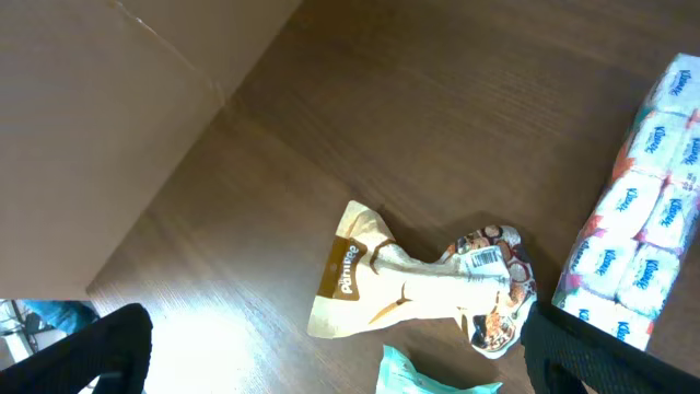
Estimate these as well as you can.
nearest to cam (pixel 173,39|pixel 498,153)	pixel 498,153
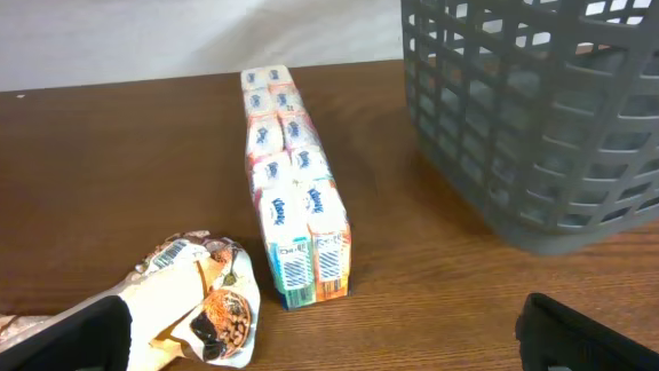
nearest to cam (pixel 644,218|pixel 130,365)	pixel 130,365
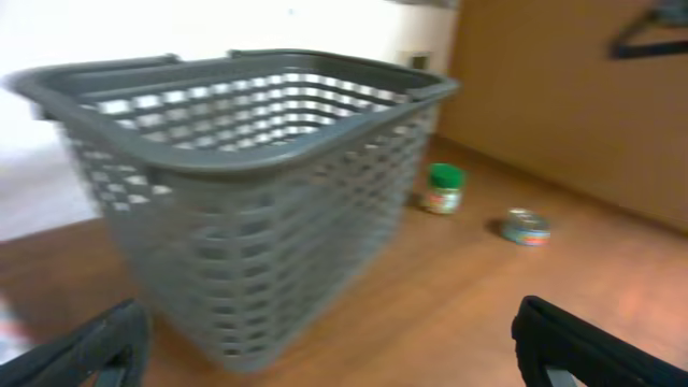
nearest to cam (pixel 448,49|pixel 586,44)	pixel 586,44
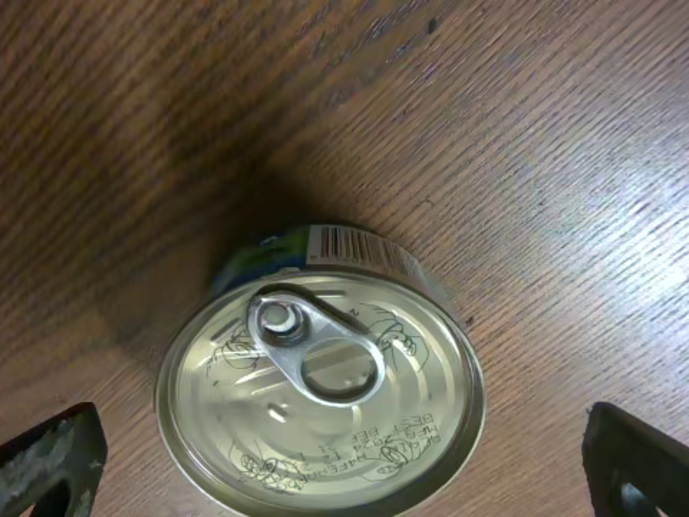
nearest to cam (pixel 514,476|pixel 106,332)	pixel 106,332
